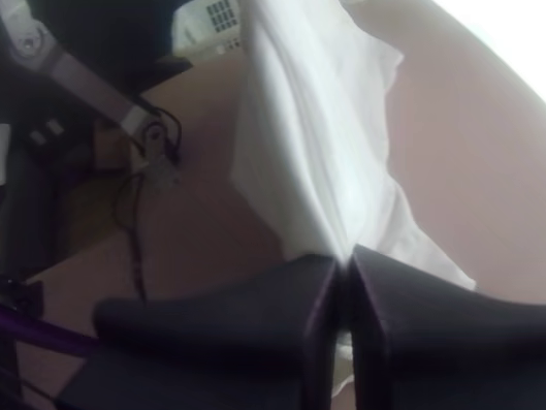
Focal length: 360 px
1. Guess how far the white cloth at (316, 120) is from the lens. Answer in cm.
10.5
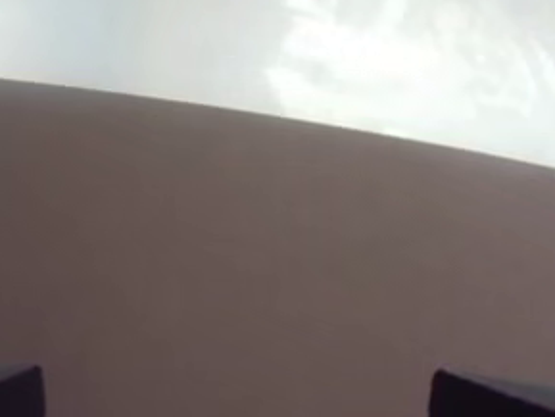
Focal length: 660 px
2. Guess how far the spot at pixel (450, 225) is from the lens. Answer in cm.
52.6
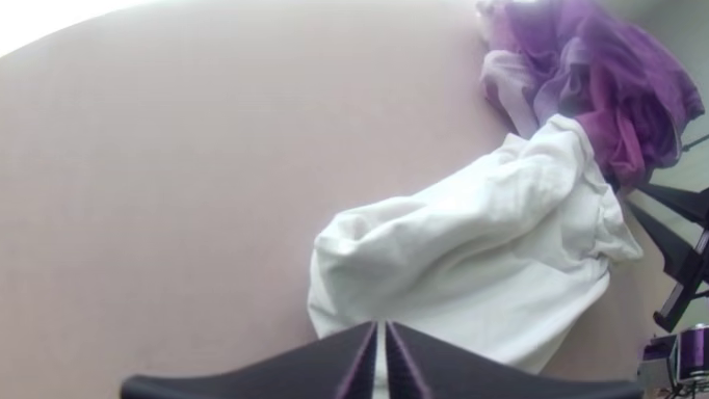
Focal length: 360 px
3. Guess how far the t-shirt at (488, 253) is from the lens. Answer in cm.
25.0
